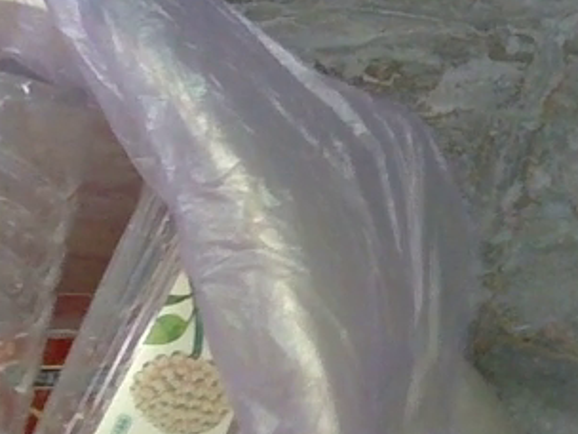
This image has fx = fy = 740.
- camera to the spot at column 139, row 431 distance pls
[centimetres]
= 17.4
- Give the 3D distance separating the spot at column 185, row 56 and the spot at column 160, row 355. [centimetres]
= 7.7
- Along the viewing direction, how far away is the spot at column 299, row 84, in centimetres?
= 13.6
- How far off is the spot at column 542, row 248 from whoever took this picture, in centimetres?
= 39.4
- How far is the spot at column 139, row 431 away from the spot at column 542, row 248, in centimetres?
= 27.8
- Which object has the greater depth, the spot at column 160, row 355 or the spot at column 487, row 375?
= spot at column 487, row 375
- Is the spot at column 120, row 347 less than 7.1 centimeters from the camera?
= No.
- How far back from the lens is the spot at column 185, row 56, in centimetres?
= 12.4
